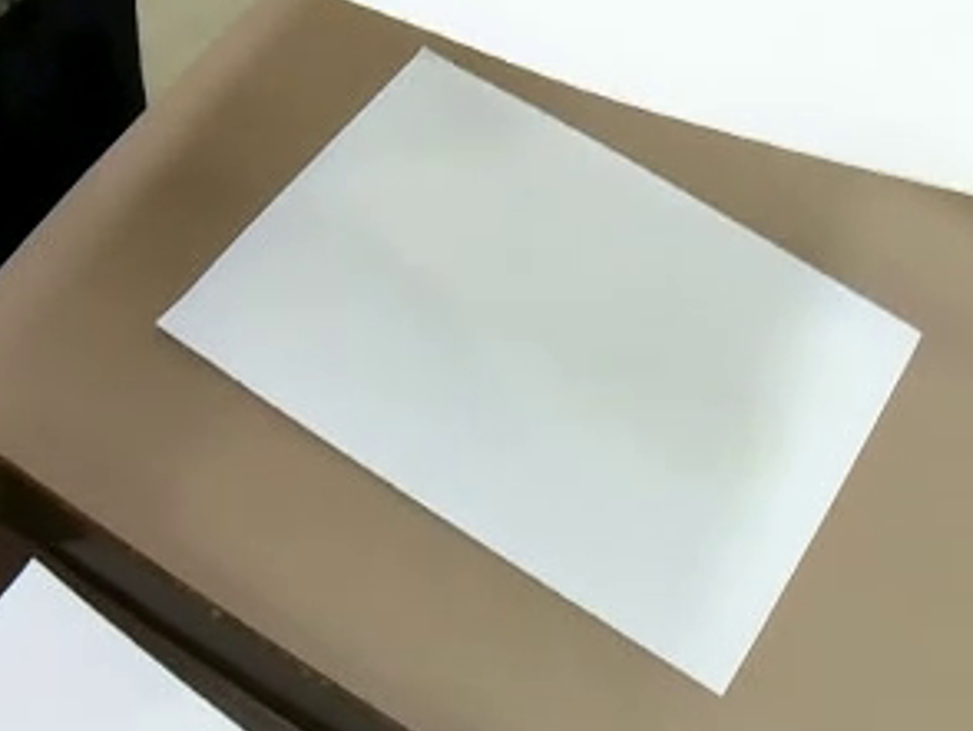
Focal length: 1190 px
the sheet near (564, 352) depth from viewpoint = 538mm
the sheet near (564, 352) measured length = 293mm
